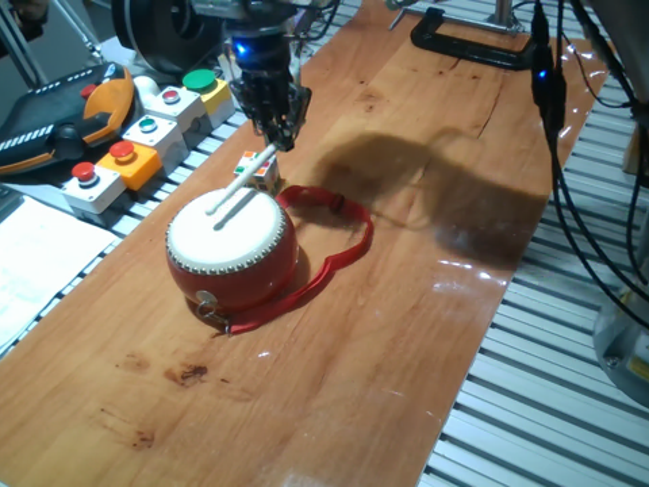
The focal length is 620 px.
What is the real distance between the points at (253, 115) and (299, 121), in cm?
7.7
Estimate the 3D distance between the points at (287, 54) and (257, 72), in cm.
4.8
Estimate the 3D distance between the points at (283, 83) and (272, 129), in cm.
9.9
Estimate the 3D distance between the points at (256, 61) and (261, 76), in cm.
4.1
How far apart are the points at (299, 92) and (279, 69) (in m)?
0.04
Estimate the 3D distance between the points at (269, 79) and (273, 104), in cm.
3.5
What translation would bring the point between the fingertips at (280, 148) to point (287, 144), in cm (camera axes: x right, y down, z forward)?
1.5, -0.3, -2.2
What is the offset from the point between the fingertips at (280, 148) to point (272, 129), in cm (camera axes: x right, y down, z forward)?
-1.1, -2.7, -0.6
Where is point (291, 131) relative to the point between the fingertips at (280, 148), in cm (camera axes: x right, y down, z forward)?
2.1, -2.0, -2.6
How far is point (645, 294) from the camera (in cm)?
70.8
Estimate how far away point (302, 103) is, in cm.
86.5
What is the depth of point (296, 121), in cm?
89.0
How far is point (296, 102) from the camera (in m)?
0.85
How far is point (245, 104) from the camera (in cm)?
91.4
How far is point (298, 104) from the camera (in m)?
0.86
